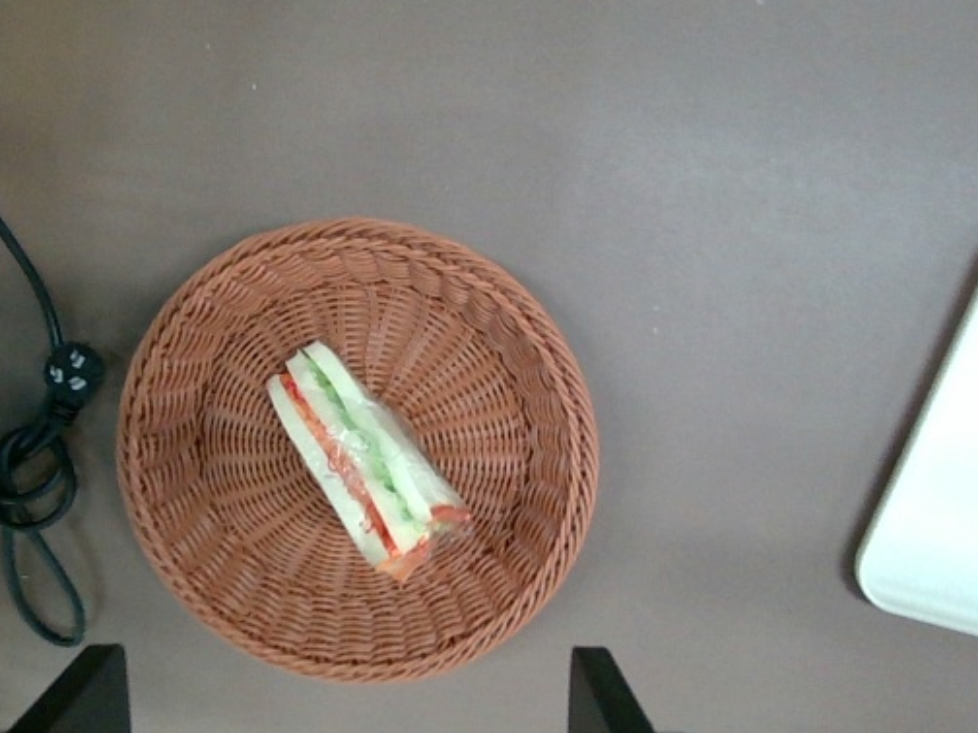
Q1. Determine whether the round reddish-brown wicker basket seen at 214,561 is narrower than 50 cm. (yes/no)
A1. yes

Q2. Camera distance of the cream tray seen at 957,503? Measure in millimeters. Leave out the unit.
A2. 493

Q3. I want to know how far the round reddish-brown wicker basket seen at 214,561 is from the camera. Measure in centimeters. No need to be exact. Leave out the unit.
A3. 50

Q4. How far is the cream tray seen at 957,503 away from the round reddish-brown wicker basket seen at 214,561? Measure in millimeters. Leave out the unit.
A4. 494

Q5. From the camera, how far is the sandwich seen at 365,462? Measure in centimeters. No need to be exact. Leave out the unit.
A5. 41

